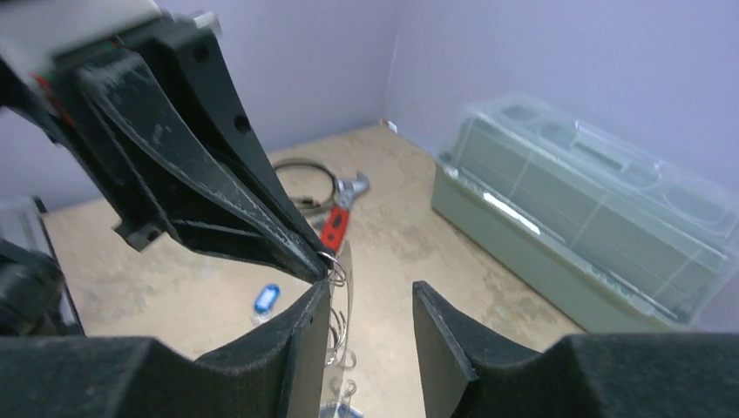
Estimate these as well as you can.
left or right the blue-tagged key at x=265, y=300 - left
tool tip to the blue-tagged key at x=265, y=300 along axis - 18.1 cm
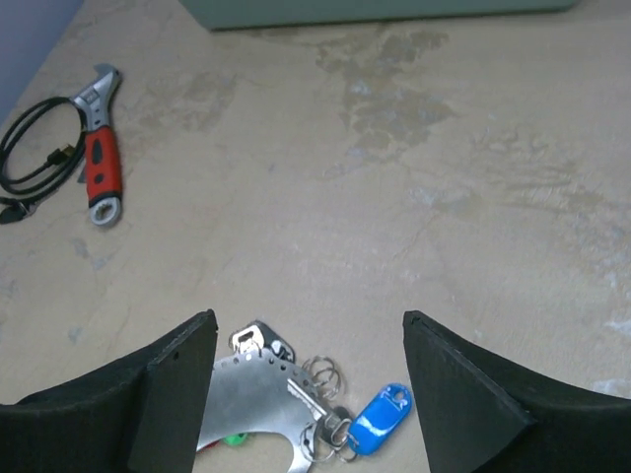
left or right the red-handled wrench - left
tool tip to the red-handled wrench along axis - 28.8 cm
